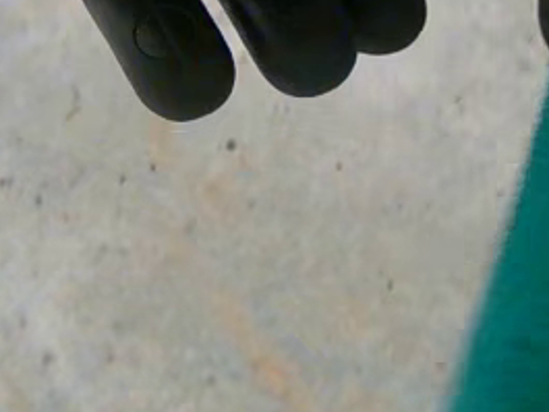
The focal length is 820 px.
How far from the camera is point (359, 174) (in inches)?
22.74

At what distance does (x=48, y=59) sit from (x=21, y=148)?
0.253 feet

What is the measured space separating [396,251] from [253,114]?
6.01 inches

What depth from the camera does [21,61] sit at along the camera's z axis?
700 millimetres

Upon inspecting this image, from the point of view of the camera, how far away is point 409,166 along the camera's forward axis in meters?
0.567

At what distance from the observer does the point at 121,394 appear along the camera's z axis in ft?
1.962

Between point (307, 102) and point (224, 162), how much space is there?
75 millimetres

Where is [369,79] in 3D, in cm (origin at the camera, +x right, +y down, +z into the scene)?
(7.1, -9.4, 59.4)

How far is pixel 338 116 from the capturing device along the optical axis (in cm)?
59.4

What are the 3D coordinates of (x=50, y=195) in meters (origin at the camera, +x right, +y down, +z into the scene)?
(-0.168, -0.010, 0.658)

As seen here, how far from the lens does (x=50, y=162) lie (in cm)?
66.5

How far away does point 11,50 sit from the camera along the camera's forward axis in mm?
706

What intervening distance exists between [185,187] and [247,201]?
0.168ft

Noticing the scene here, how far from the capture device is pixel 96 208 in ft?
2.105

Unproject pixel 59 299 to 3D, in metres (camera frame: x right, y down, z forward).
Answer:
(-0.153, 0.065, 0.633)

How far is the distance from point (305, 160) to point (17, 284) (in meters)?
0.234

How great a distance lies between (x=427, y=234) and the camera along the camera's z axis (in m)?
0.551

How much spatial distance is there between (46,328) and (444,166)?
1.014 ft
